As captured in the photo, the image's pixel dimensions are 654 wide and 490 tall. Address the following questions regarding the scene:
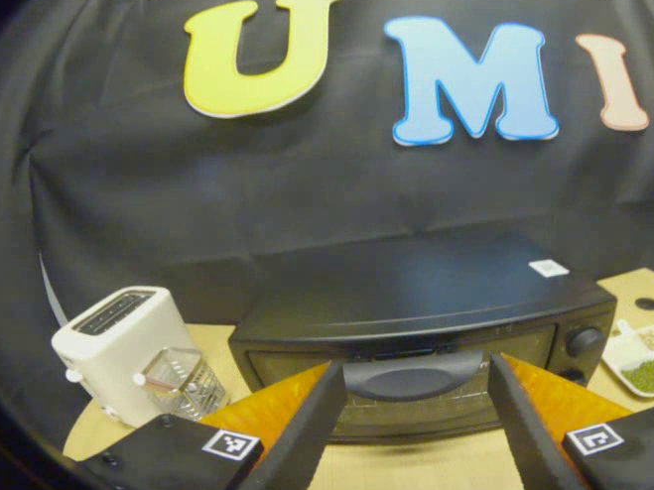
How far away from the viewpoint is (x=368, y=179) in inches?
22.66

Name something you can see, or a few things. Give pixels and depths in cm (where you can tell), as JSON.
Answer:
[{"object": "clear glass cup", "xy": [186, 382]}, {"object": "black electric oven", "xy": [417, 296], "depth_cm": 29.7}, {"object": "white toaster", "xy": [116, 339]}]

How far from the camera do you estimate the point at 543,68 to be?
46.2 cm

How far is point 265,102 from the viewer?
54.8 cm

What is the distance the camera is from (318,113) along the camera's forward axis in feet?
1.808

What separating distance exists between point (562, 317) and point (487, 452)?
0.211 meters

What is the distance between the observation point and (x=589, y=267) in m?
0.546

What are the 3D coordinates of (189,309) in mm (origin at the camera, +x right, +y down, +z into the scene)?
(-330, 172, 682)

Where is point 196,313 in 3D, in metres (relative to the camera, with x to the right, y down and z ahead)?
(-0.310, 0.181, 0.684)

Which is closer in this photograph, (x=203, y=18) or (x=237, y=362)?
(x=237, y=362)

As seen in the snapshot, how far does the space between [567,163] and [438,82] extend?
1.114 feet

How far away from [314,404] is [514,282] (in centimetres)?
25.8

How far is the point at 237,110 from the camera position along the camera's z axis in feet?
1.818

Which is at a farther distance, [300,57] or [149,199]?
[149,199]

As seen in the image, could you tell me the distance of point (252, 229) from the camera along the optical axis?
2.034ft

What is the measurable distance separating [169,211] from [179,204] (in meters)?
0.032

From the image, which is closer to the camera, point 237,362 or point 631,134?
point 237,362

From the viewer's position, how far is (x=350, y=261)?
424 mm
